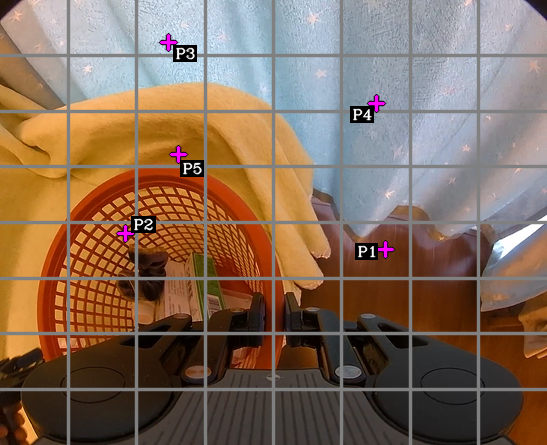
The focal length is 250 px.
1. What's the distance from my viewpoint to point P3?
25.7 cm
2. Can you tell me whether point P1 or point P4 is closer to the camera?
Point P4
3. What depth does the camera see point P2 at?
18.4 cm
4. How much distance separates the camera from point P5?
25.0 cm
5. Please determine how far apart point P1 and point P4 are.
49.3 cm
